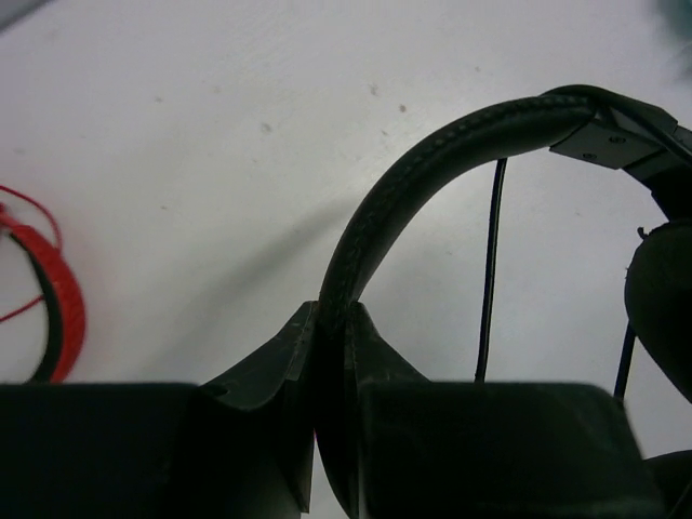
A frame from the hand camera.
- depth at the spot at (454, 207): 34.3 centimetres.
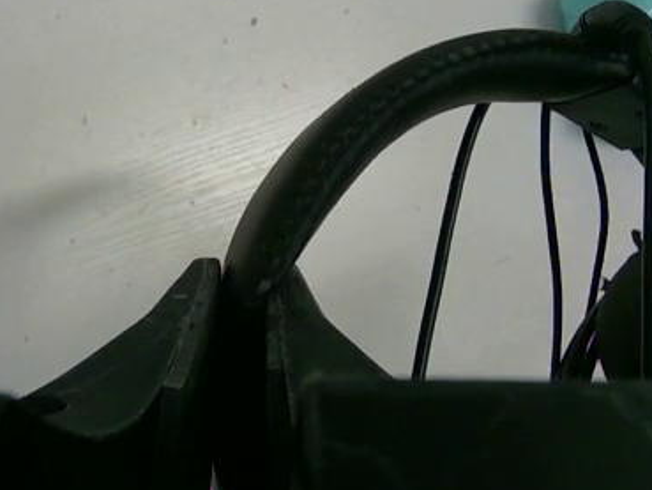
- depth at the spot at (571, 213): 56.1 centimetres.
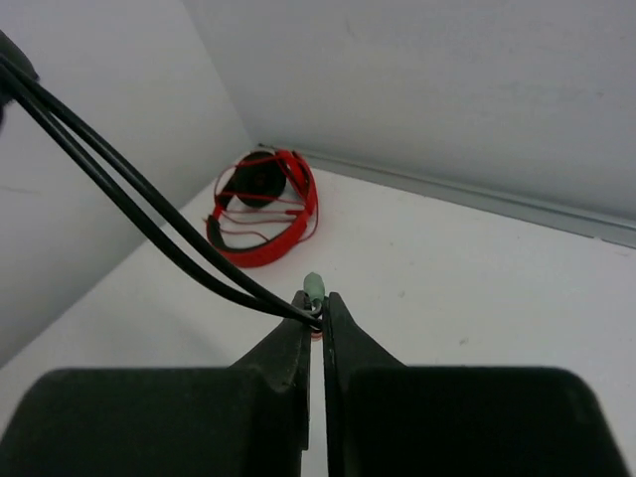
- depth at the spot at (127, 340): 54.4 centimetres.
